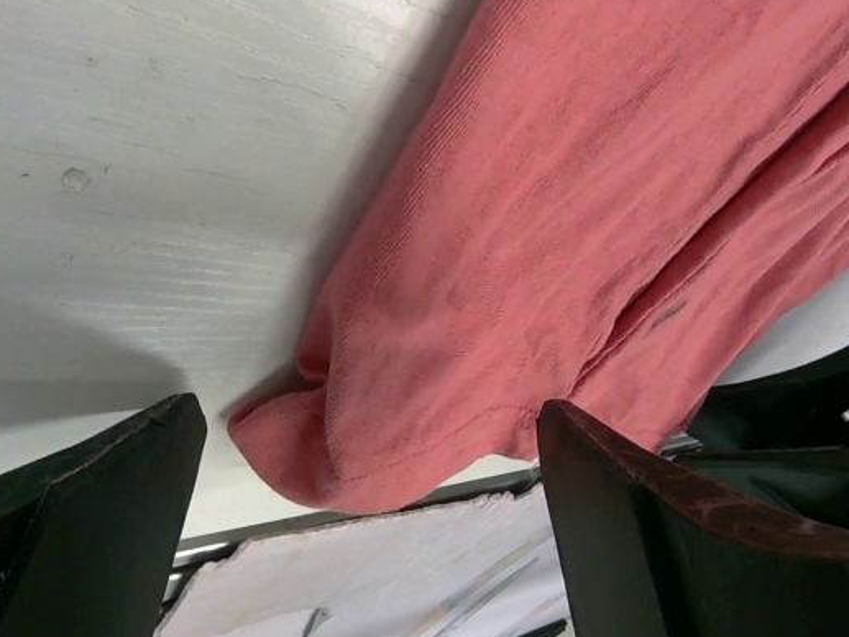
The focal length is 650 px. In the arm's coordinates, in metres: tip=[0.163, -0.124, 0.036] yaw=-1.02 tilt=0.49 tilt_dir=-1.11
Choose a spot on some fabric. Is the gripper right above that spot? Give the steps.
Fabric: pixel (670, 135)
Where the gripper would land: (353, 389)
Gap right in the picture ≈ 0.089 m
Gap up in the picture ≈ 0.037 m
Picture right, in the arm's axes = (cos(yaw), sin(yaw)) = (cos(-1.02), sin(-1.02)) = (0.523, -0.852)
Picture up, in the arm's axes = (-sin(yaw), cos(yaw)) = (0.852, 0.523)
Move = gap right * picture right + gap up * picture up = 0.089 * (0.523, -0.852) + 0.037 * (0.852, 0.523) = (0.078, -0.056) m
Target = tip + move = (0.163, -0.124) + (0.078, -0.056) = (0.241, -0.180) m
Distance to move = sqrt(0.078^2 + (-0.056)^2) = 0.096 m
Lined up (within 0.02 m)? 0.096 >= 0.02, so no
